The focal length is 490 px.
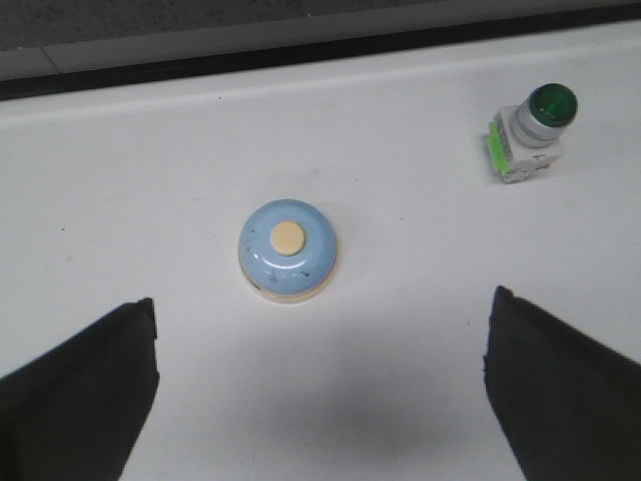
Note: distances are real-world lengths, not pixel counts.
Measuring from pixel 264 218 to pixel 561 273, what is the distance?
0.19m

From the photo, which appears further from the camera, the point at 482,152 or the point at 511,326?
the point at 482,152

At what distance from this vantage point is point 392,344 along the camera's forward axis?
30.2 centimetres

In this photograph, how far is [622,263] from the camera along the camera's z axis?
0.32 m

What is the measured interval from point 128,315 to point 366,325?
0.23 meters

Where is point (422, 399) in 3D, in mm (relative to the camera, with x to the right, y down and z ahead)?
(60, 107, 293)

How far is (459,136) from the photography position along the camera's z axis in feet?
1.13

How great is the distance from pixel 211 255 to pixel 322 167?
94mm

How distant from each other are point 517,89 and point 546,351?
31.5 centimetres

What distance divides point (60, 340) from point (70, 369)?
0.835 feet

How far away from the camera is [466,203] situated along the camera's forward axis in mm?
330

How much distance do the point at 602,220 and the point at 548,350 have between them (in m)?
0.29

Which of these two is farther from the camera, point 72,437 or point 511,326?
point 511,326

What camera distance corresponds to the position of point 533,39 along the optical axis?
370 millimetres

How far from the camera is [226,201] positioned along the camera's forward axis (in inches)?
12.80

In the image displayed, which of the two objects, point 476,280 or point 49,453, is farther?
point 476,280

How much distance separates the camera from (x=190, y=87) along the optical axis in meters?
0.35

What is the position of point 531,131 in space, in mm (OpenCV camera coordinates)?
(117, -48, 276)

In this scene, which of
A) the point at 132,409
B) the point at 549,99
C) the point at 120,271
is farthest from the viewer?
the point at 120,271

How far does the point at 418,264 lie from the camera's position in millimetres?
317

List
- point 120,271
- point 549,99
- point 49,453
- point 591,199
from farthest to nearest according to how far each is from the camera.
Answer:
point 591,199, point 120,271, point 549,99, point 49,453

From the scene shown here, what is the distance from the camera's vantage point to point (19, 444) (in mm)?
62

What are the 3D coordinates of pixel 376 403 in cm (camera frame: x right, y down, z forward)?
(3.2, 10.9, 29.2)
